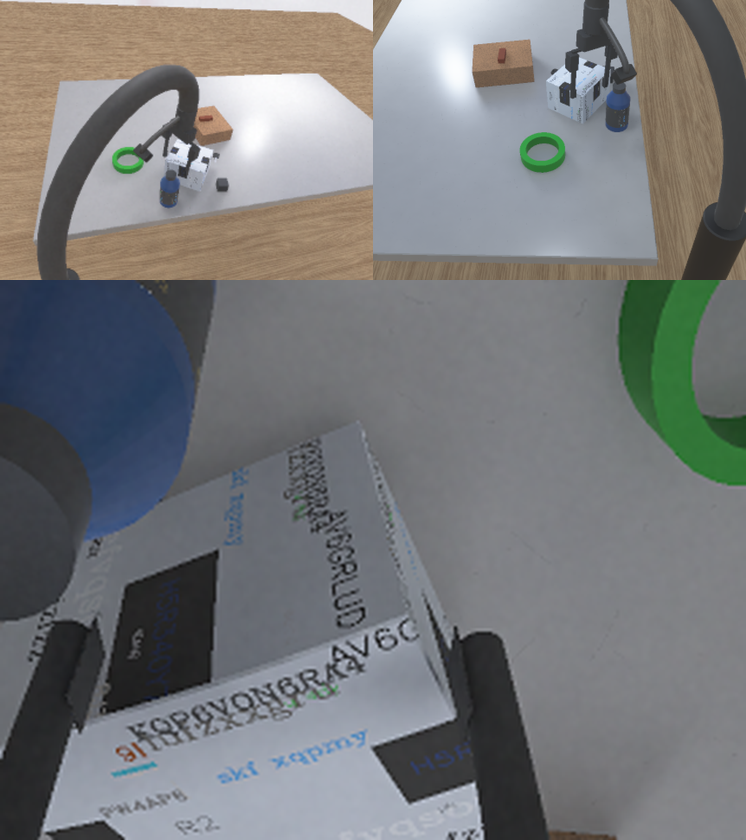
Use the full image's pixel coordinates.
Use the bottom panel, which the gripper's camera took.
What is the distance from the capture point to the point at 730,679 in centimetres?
33.7

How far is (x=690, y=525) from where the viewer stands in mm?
269

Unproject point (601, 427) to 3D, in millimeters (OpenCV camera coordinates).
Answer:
(77, -43, 236)

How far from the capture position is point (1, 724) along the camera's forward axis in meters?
0.17

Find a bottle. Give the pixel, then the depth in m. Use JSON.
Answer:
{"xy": [49, 402], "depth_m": 0.097}

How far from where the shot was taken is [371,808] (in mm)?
196

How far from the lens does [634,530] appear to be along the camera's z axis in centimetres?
26.6

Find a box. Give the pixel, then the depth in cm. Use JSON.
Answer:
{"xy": [252, 695], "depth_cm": 16.2}

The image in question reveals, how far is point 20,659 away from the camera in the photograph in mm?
192

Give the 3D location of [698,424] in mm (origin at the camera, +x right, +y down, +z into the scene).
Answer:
(103, -40, 212)

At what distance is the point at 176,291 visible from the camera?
0.440 feet

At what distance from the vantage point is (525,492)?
0.25 meters
